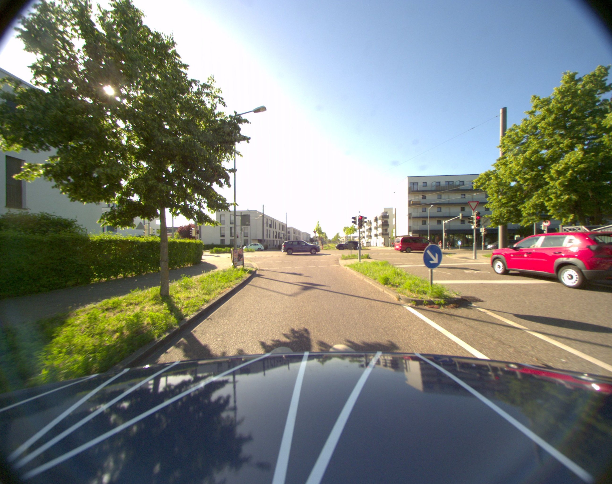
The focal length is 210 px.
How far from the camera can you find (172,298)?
19.1ft

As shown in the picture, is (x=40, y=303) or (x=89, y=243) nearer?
(x=40, y=303)

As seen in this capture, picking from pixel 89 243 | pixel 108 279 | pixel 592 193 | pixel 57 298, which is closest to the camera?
pixel 57 298

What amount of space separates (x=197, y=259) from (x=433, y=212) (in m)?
50.2

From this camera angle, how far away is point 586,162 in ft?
35.0

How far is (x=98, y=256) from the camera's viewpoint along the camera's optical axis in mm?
7258

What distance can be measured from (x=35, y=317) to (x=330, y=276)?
8367mm

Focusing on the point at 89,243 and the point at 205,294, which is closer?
the point at 205,294

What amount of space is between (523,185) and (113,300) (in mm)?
21664

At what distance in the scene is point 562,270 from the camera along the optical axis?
6.23m

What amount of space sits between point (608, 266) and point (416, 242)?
21.4 meters

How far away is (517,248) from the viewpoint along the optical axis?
771 cm

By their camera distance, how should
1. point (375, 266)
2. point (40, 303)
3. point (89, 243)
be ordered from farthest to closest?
point (375, 266), point (89, 243), point (40, 303)

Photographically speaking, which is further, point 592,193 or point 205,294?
point 592,193

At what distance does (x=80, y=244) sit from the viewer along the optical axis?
673 cm

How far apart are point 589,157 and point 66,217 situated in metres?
27.7

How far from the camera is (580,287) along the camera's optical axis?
18.6 feet

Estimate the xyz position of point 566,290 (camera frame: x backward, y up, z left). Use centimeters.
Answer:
(-603, -128, -726)

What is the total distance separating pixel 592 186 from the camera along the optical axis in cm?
1170

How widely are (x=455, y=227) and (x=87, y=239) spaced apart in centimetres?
5756

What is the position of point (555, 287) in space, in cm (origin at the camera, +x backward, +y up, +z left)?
(-637, -127, -736)

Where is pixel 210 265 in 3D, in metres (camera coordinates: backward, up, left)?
(-14.23, -1.40, 6.43)

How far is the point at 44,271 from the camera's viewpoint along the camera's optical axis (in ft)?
19.4
